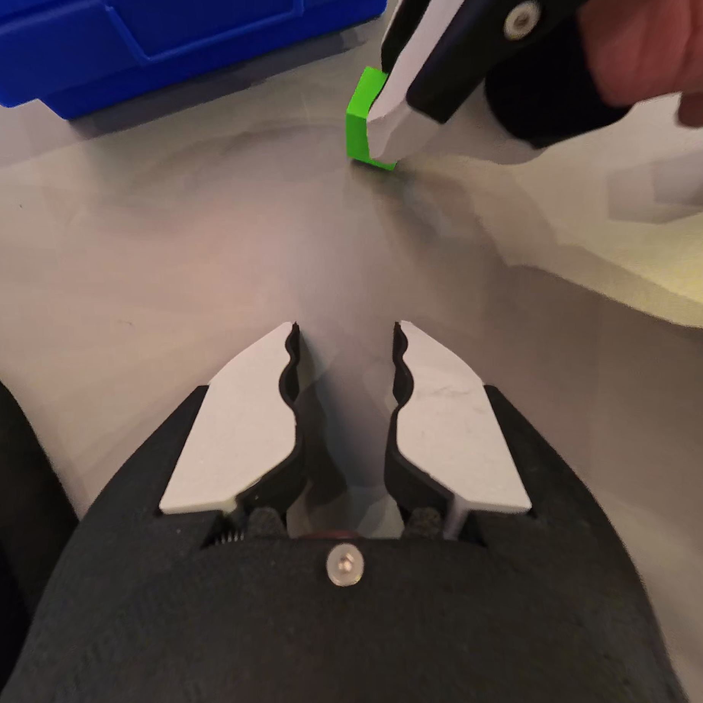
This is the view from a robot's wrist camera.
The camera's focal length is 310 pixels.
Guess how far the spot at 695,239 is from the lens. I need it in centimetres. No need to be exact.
About 16cm.
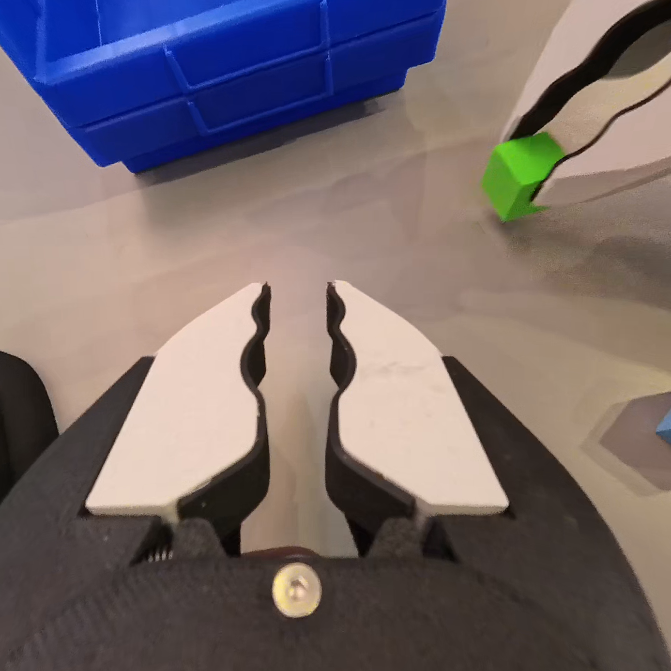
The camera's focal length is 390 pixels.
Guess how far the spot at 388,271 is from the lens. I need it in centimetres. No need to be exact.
About 20cm.
